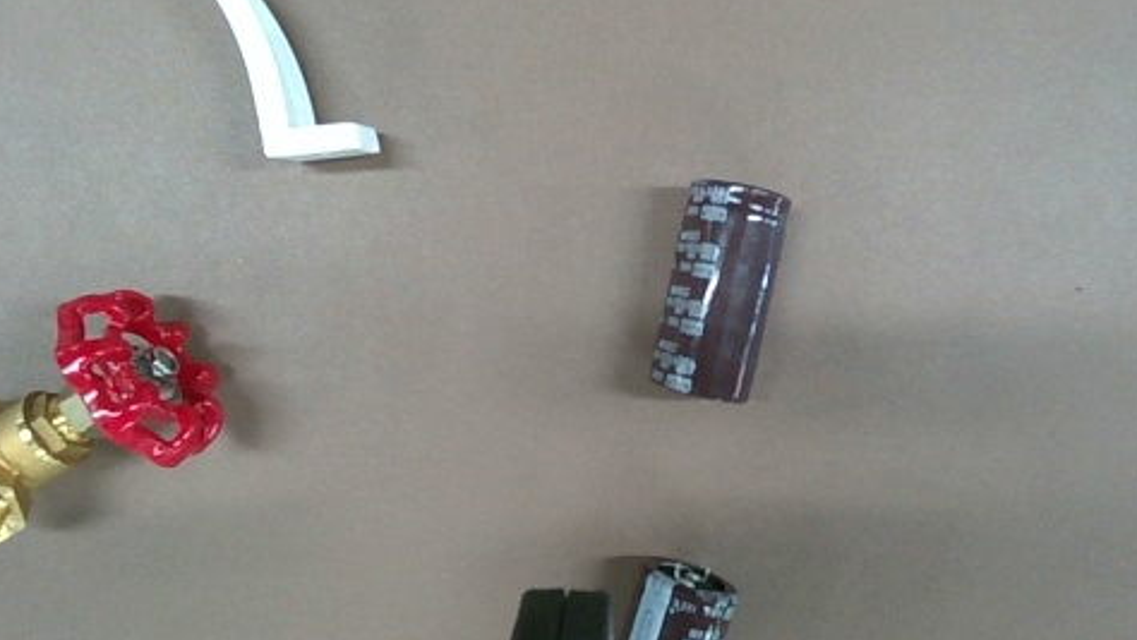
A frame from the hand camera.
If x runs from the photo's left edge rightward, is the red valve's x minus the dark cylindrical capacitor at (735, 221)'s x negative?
yes
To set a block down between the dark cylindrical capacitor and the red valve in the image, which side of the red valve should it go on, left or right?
right
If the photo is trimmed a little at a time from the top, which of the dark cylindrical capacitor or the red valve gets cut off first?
the dark cylindrical capacitor
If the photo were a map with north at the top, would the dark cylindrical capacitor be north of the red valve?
yes
